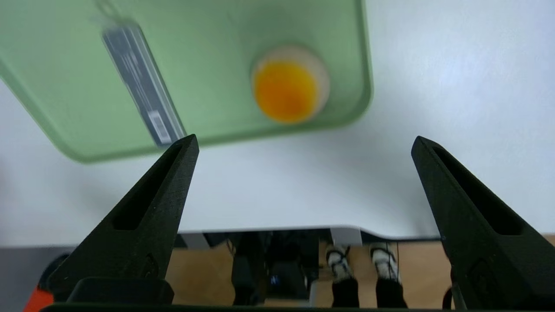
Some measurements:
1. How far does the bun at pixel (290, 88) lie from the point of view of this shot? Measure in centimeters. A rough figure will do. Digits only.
23
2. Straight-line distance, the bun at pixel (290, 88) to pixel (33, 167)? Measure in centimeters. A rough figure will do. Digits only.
41
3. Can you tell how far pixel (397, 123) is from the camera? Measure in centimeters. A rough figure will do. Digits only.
26
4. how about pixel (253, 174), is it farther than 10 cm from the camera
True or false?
True.
